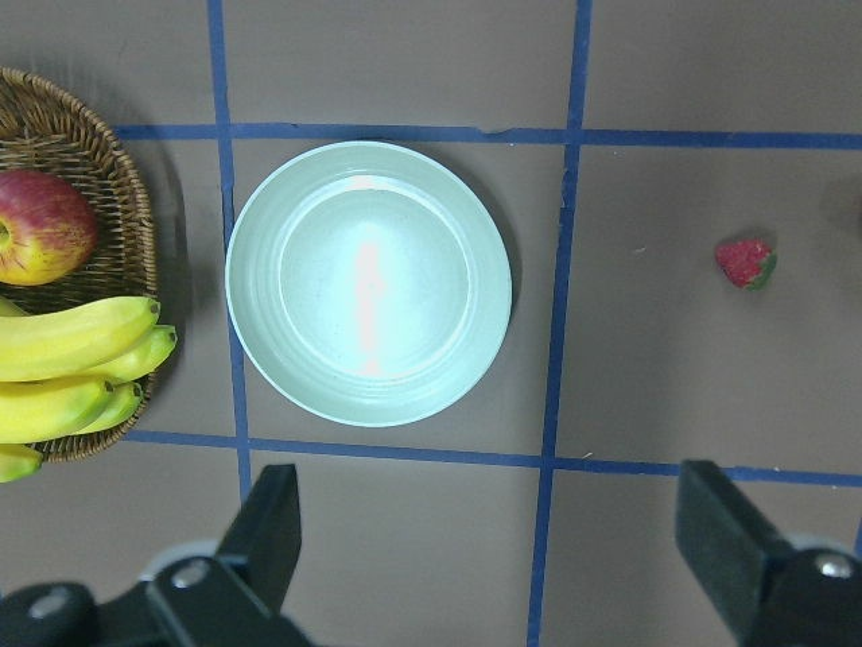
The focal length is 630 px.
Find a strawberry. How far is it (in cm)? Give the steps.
Position in the image: (746, 262)
Endpoints: (746, 239), (746, 289)
Size in the image = 289 - 239 = 50 px
Real size ~ 3.2 cm
Distance = focal length * real size / size in the image = 630 * 3.2 / 50 = 40.3 cm
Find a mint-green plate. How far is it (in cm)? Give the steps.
Position in the image: (369, 279)
Endpoints: (226, 284), (511, 284)
Size in the image = 511 - 226 = 285 px
Real size ~ 19.6 cm
Distance = focal length * real size / size in the image = 630 * 19.6 / 285 = 43.3 cm
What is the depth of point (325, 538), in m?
0.512
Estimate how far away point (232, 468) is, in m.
0.503
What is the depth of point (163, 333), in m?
0.411
